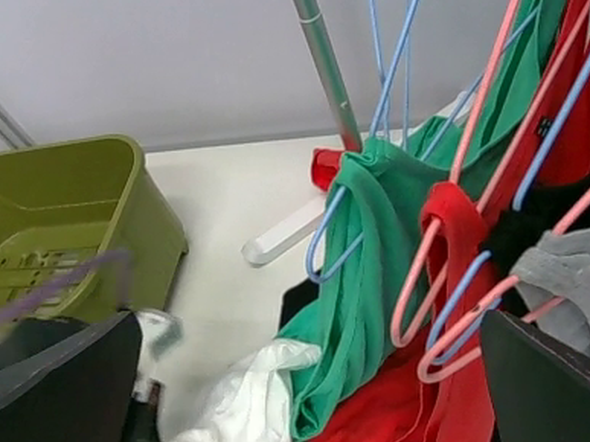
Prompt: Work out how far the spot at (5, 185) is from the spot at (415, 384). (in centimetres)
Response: About 66.5cm apart.

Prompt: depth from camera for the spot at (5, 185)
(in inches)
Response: That's 34.6in.

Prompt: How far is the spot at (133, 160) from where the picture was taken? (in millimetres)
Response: It's roughly 756mm from the lens.

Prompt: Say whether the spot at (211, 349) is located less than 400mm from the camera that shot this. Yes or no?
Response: no

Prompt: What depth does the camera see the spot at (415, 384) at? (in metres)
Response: The depth is 0.537m.

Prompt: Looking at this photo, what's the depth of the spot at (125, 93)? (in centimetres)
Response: 95.5cm or so.

